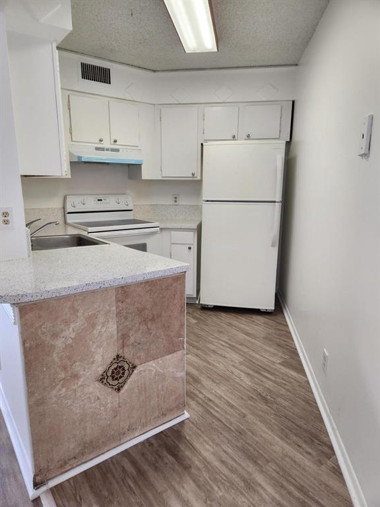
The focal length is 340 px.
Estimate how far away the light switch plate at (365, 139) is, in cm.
140.9
